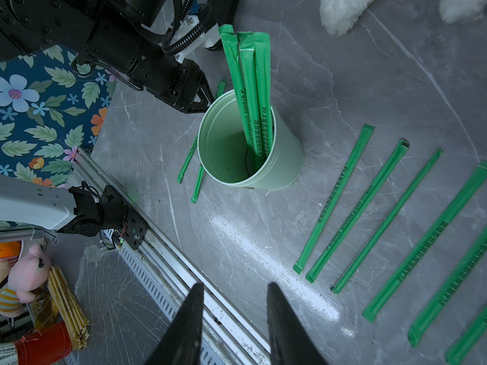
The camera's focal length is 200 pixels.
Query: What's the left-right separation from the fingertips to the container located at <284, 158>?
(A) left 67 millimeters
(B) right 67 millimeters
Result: B
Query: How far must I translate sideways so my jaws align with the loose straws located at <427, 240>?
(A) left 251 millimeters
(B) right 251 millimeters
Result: B
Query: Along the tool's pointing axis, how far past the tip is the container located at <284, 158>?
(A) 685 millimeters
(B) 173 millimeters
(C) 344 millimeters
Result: B
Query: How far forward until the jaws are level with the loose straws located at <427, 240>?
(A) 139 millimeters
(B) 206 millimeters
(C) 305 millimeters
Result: A
